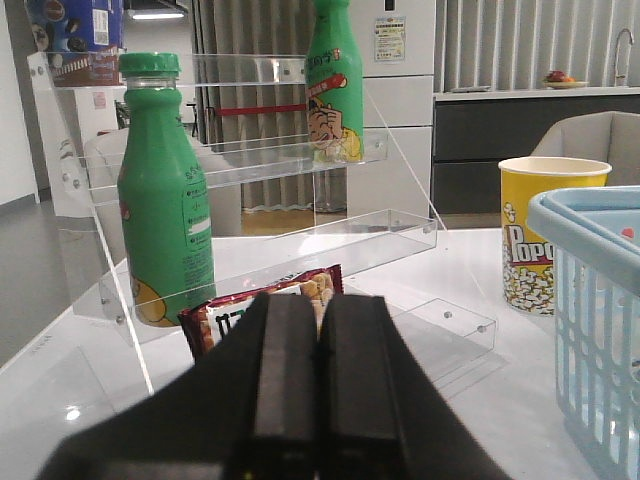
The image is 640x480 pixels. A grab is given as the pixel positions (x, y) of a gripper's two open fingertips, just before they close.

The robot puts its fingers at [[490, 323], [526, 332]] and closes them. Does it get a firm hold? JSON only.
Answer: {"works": false, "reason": "misses"}

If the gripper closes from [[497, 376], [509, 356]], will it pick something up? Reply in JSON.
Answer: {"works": false, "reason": "misses"}

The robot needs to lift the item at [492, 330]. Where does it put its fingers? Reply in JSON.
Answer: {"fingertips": [[472, 346], [502, 335]]}

